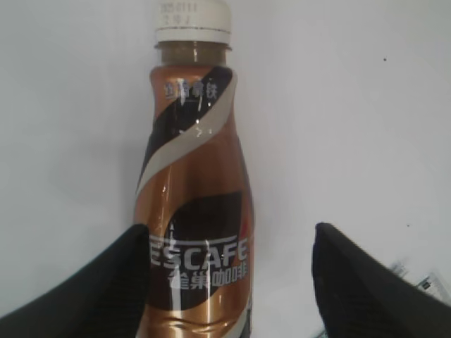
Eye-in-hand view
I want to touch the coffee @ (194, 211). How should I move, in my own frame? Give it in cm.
Head 1.5 cm left, 0.2 cm up and 2.2 cm forward.
